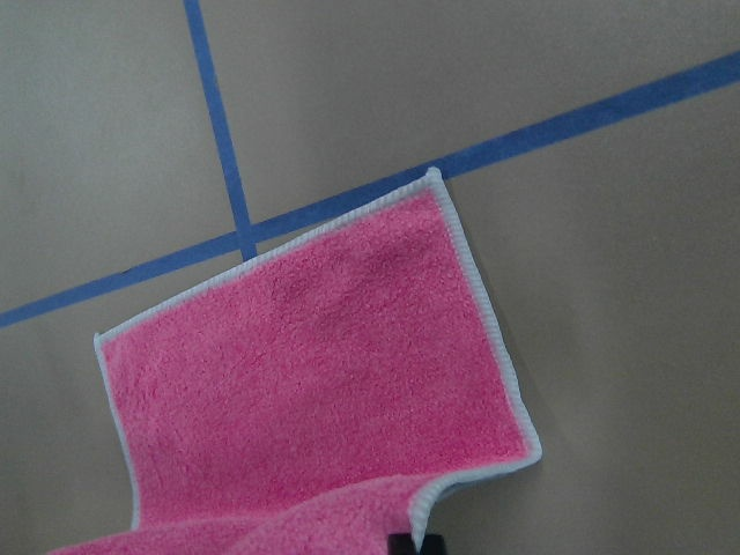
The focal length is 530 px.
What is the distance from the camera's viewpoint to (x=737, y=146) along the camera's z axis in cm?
18.9

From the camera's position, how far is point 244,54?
0.924 feet

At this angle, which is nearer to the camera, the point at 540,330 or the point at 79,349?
the point at 540,330

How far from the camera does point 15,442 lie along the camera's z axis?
1.267 feet

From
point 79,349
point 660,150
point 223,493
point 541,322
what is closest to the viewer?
point 660,150

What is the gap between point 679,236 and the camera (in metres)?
0.198

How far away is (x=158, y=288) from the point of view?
1.040ft

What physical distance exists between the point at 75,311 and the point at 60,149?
0.107 metres

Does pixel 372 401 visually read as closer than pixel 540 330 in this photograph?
No

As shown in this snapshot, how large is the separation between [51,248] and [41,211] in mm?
27

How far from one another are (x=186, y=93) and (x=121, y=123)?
0.054 m

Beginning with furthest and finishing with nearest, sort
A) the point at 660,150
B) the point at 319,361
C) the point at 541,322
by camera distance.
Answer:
the point at 319,361, the point at 541,322, the point at 660,150

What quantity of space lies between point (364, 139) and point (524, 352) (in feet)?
0.399

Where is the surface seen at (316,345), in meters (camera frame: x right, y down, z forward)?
(-0.027, 0.035, 0.268)

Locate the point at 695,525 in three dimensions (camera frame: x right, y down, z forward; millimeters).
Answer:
(123, 94, 200)

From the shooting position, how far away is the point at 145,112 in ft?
1.035

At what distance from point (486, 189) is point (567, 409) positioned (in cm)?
9.8

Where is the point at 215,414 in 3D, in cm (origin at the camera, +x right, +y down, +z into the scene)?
(-8.6, 7.8, 29.7)

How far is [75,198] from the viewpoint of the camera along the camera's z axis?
34.6 cm

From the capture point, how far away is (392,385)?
0.820 feet

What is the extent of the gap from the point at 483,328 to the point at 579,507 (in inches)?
3.20

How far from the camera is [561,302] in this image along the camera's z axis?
21.8 centimetres
